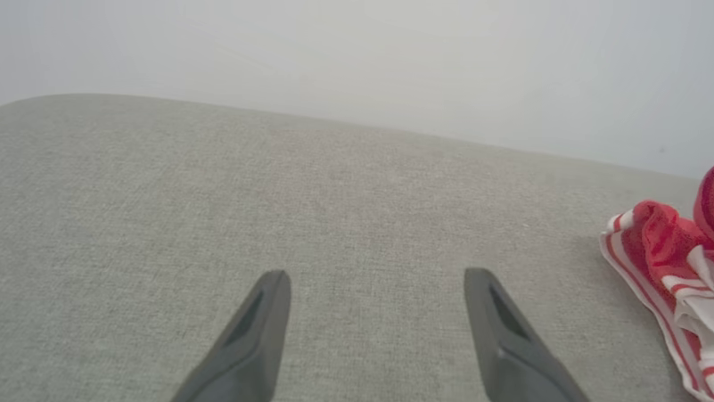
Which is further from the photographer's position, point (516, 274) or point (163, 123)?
point (163, 123)

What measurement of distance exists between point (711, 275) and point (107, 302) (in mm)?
302

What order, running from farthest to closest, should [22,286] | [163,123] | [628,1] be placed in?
1. [628,1]
2. [163,123]
3. [22,286]

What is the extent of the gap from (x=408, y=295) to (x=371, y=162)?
14.5 cm

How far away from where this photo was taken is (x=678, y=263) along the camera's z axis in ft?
0.741

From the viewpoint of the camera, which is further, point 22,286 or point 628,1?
point 628,1

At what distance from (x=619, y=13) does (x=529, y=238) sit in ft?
1.530

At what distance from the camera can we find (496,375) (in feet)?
0.253

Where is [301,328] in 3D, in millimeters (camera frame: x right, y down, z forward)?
(-25, 60, 208)

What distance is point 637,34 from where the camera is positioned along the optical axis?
57.6 cm

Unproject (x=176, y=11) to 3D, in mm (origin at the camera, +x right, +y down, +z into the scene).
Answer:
(-233, -249, 584)

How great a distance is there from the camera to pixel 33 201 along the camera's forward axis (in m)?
0.276

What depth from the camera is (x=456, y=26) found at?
0.584 metres

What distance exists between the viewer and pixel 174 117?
1.323ft

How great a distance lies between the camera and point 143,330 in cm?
20.3

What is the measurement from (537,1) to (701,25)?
9.44 inches

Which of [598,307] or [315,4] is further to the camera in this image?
[315,4]

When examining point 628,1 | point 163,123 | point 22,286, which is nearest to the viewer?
point 22,286

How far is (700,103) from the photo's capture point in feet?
2.062

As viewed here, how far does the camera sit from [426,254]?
0.836ft

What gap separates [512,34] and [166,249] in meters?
0.532

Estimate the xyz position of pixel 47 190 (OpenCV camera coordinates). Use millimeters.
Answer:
(-196, -7, 287)

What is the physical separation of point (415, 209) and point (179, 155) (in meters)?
0.182
